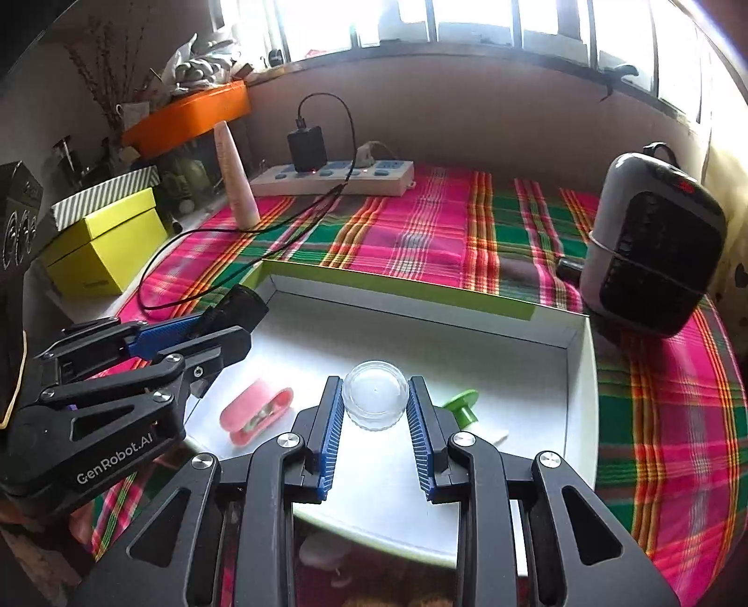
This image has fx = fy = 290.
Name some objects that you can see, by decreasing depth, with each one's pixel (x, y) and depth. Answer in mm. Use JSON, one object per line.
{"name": "black power adapter", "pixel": [308, 151], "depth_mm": 365}
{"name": "white power strip", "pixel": [385, 178], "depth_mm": 335}
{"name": "orange box", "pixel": [185, 119], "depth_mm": 311}
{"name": "white shallow box", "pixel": [532, 367], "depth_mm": 163}
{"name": "pink clip", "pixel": [259, 405], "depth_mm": 145}
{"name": "green push pin", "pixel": [461, 405], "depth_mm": 128}

